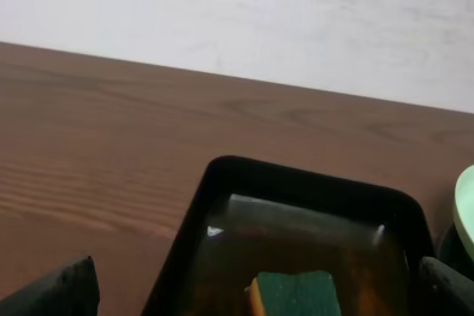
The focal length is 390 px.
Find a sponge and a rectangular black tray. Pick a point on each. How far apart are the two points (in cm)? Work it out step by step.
Sponge: at (295, 305), depth ≈ 24.0 cm
Rectangular black tray: at (282, 219), depth ≈ 35.4 cm
Offset across the image ≈ 3.1 cm
Depth offset = 35.4 - 24.0 = 11.4 cm
Distance = √(offset across the image² + depth offset²) = √(3.1² + 11.4²) = 11.8 cm
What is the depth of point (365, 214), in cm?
36.0
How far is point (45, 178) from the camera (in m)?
0.356
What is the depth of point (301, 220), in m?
0.356
